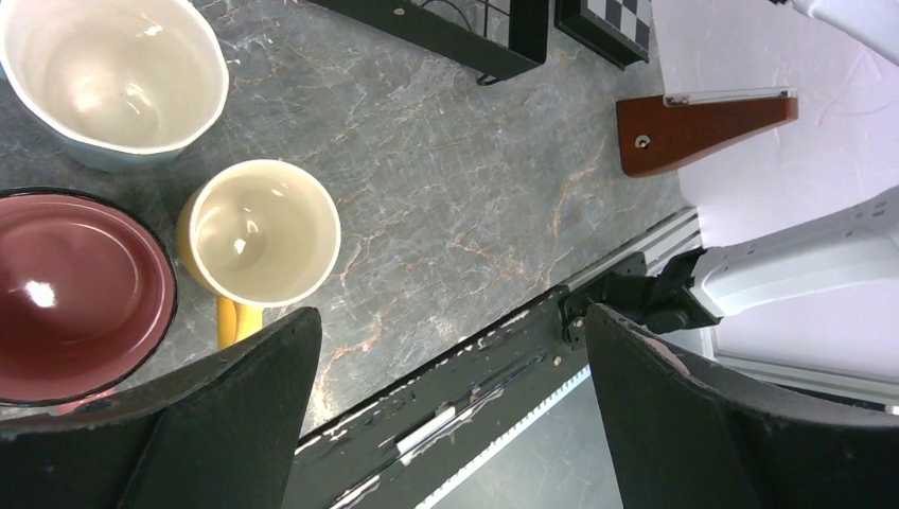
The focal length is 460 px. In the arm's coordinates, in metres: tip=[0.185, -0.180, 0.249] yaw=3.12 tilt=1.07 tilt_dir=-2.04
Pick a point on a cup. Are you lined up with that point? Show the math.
Cup: pixel (257, 233)
Going straight down, the gripper lands at: (288, 294)
Gap right in the picture ≈ 0.002 m
Gap up in the picture ≈ 0.041 m
Picture right, in the arm's axes = (cos(yaw), sin(yaw)) = (cos(3.12), sin(3.12)) = (-1.000, 0.022)
Picture up, in the arm's axes = (-sin(yaw), cos(yaw)) = (-0.022, -1.000)
Move = gap right · picture right + gap up · picture up = 0.002 · (-1.000, 0.022) + 0.041 · (-0.022, -1.000) = (-0.003, -0.041) m
Target = tip + move = (0.185, -0.180) + (-0.003, -0.041) = (0.182, -0.221) m
Distance to move = √((-0.003)² + (-0.041)²) = 0.041 m
Lined up (within 0.02 m)? 0.041 ≥ 0.02, so no
